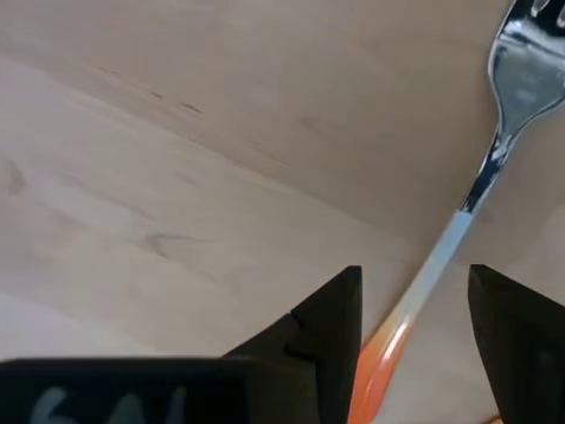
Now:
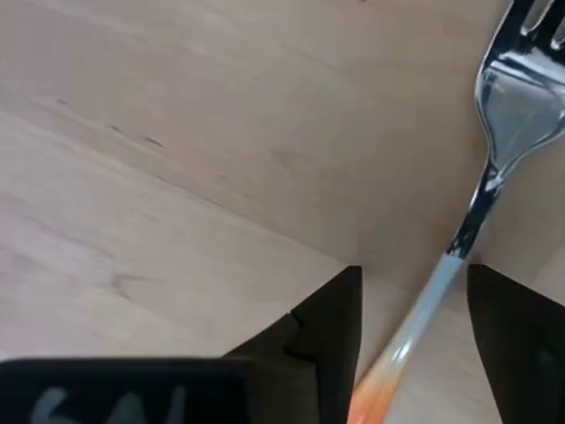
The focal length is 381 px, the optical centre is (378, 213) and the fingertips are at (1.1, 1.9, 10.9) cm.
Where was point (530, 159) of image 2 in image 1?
[535, 126]
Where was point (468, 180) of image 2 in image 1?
[478, 144]
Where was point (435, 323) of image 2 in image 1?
[444, 280]
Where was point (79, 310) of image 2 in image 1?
[120, 269]
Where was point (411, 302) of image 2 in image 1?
[422, 261]
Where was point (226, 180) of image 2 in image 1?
[256, 144]
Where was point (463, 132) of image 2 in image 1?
[475, 99]
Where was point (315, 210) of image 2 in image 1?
[336, 171]
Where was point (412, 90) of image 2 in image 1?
[431, 64]
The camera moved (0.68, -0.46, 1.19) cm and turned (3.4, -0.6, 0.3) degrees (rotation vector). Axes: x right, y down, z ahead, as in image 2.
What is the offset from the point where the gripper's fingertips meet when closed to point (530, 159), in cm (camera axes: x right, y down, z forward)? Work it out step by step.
Match in image 1: (535, 126)
Lens distortion: small
With the camera's turn undone = (535, 126) rotated by (-3.4, 0.6, -0.3) degrees = (537, 148)
Disparity in y = 148 − 159 = -11 px
Pixels from centre = 148 − 213 = -65 px
Depth = (focal length × move down − pixels from centre × move ahead) / disparity = (381 × (-0.46) − (-65) × 1.19) / (-11) = (-175.26 − (-77.35)) / (-11) = -97.91 / (-11) = 8.9 cm
Right of the camera = (x − centre x) × depth / focal length = (530 − 378) × 8.9 / 381 = 3.6 cm
Down from the camera = (y − centre y) × depth / focal length = (159 − 213) × 8.9 / 381 = -1.3 cm
From the fingertips = (right, down, depth) − fingertips = (3.6, -1.3, 8.9) − (1.1, 1.9, 10.9) = (2.5, -3.2, -2.0) cm
Is that point where the fingertips would close? no
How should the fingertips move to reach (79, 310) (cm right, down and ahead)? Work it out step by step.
Match in image 1: (120, 269)
Lens distortion: small
With the camera's turn undone = (120, 269) rotated by (-3.4, 0.6, -0.3) degrees = (123, 293)
Disparity in x = 123 − 79 = 44 px
Pixels from centre = 123 − 378 = -255 px
Depth = (focal length × move right − pixels from centre × move ahead) / disparity = (381 × 0.68 − (-255) × 1.19) / 44 = (259.08 − (-303.45)) / 44 = 562.53 / 44 = 12.8 cm
Right of the camera ≈ -10.2 cm
Down from the camera ≈ 3.3 cm
From the fingertips = (right, down, depth) − fingertips = (-10.2, 3.3, 12.8) − (1.1, 1.9, 10.9) = (-11.3, 1.4, 1.9) cm
Is that point where the fingertips would close? no
